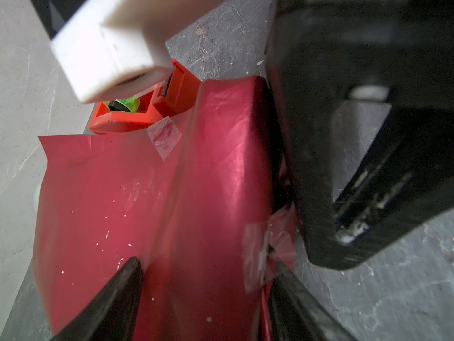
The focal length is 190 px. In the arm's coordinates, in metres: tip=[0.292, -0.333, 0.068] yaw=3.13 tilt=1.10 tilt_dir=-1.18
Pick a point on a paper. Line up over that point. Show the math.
Paper: at (113, 189)
Where the gripper would land: (202, 271)
Offset right in the picture ≈ -0.064 m
Offset up in the picture ≈ 0.049 m
Picture right, in the arm's axes = (cos(yaw), sin(yaw)) = (cos(3.13), sin(3.13)) = (-1.000, 0.012)
Picture up, in the arm's axes = (-sin(yaw), cos(yaw)) = (-0.012, -1.000)
Move = offset right · picture right + offset up · picture up = -0.064 · (-1.000, 0.012) + 0.049 · (-0.012, -1.000) = (0.063, -0.050) m
New position = tip + move = (0.292, -0.333) + (0.063, -0.050) = (0.355, -0.383) m
Distance to move = √(0.063² + (-0.050)²) = 0.080 m
Lined up to begin with (within 0.02 m)? 0.080 ≥ 0.02, so no
